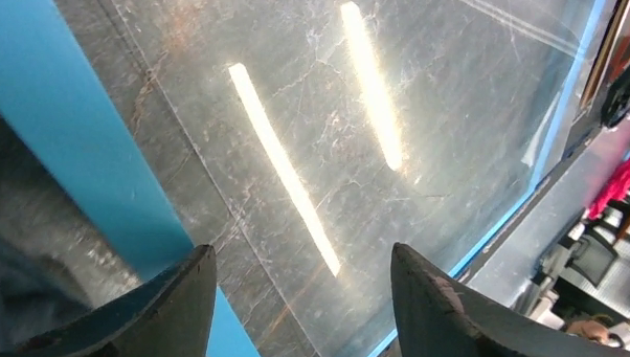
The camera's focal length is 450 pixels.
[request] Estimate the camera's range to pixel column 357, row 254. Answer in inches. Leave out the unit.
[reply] 11.4
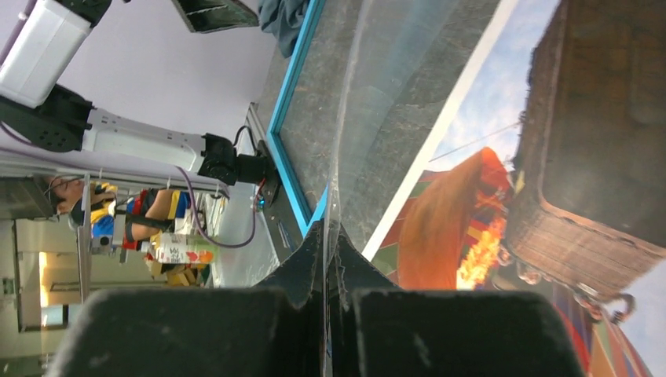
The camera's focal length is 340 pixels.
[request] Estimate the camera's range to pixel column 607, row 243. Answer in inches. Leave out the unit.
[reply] 7.7
